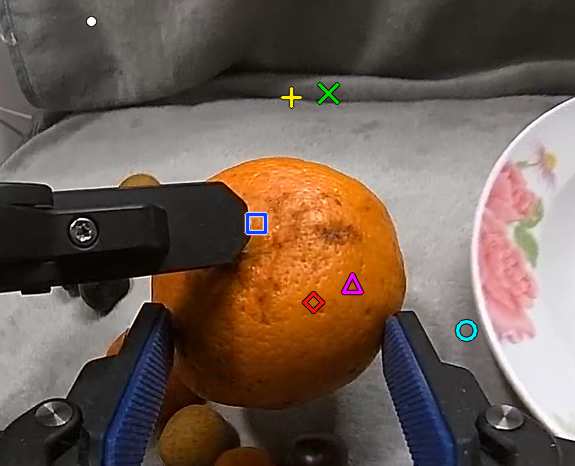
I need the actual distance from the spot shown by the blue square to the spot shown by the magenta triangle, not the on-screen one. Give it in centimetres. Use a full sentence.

distance from the spot shown by the blue square to the spot shown by the magenta triangle is roughly 2.7 centimeters

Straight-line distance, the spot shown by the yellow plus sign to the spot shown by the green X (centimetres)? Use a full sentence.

The distance from the spot shown by the yellow plus sign to the spot shown by the green X is 2.8 centimeters.

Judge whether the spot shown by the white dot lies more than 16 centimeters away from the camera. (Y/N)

Y

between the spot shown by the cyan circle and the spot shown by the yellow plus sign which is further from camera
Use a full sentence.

Comparing the spot shown by the cyan circle with the spot shown by the yellow plus sign, the object at greater depth is the spot shown by the yellow plus sign.

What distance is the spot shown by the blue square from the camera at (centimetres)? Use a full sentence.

From where the picture was taken, the spot shown by the blue square is about 12.2 centimeters away.

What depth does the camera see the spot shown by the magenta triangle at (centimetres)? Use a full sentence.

From the lens, the spot shown by the magenta triangle is about 11.7 centimeters away.

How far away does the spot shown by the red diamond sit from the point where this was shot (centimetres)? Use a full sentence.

Seen from the camera, the spot shown by the red diamond lies at a depth of 11.4 centimeters.

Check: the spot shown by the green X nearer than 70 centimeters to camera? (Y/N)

Y

